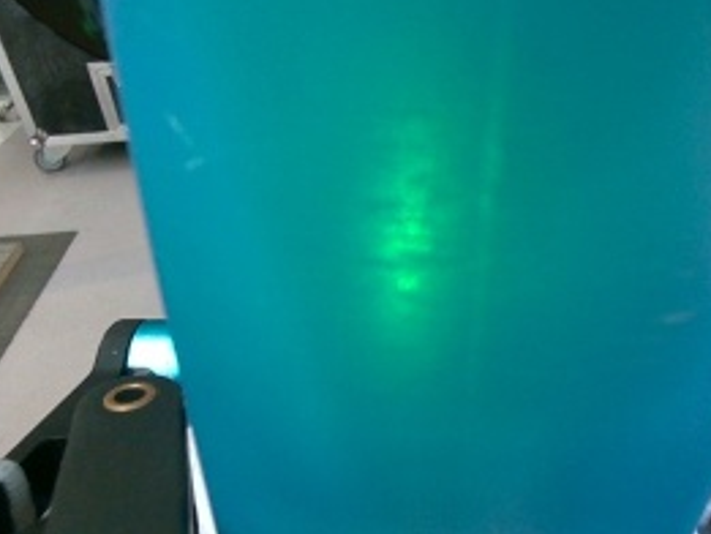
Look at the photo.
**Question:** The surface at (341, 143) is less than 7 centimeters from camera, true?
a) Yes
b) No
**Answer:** a

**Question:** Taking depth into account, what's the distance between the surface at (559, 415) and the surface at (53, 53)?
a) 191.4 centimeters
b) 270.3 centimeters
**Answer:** a

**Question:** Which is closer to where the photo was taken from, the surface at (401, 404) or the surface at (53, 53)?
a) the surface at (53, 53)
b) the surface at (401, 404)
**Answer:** b

